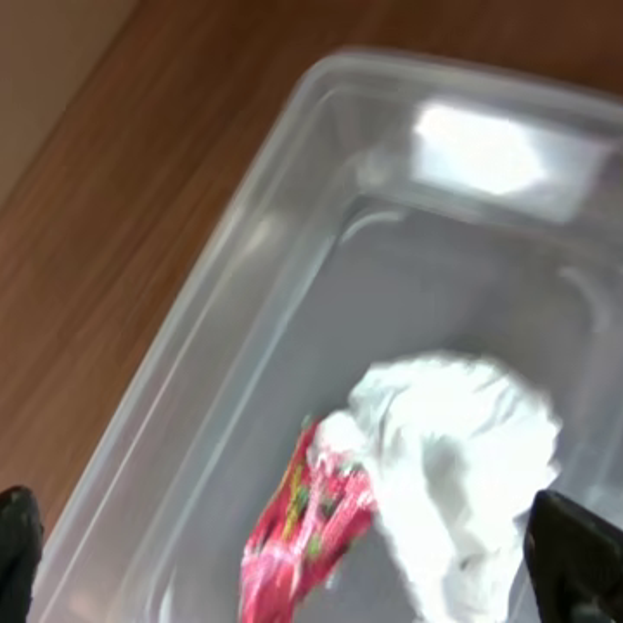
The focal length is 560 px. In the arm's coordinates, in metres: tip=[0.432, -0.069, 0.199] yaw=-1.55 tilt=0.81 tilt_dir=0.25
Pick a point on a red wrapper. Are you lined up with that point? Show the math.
Red wrapper: at (315, 518)
Where the gripper would land if lowered straight down: (374, 516)
Error right in the image ≈ -0.027 m
Error up in the image ≈ 0.000 m
Image right, in the arm's axes = (cos(yaw), sin(yaw)) = (cos(-1.55), sin(-1.55)) = (0.021, -1.000)
Image up, in the arm's axes = (-sin(yaw), cos(yaw)) = (1.000, 0.021)
Move = error right · image right + error up · image up = -0.027 · (0.021, -1.000) + 0.000 · (1.000, 0.021) = (-0.001, 0.027) m
New position = tip + move = (0.432, -0.069) + (-0.001, 0.027) = (0.431, -0.042) m
Distance to move = √((-0.001)² + 0.027²) = 0.027 m
Lined up (within 0.02 m)? 0.027 ≥ 0.02, so no
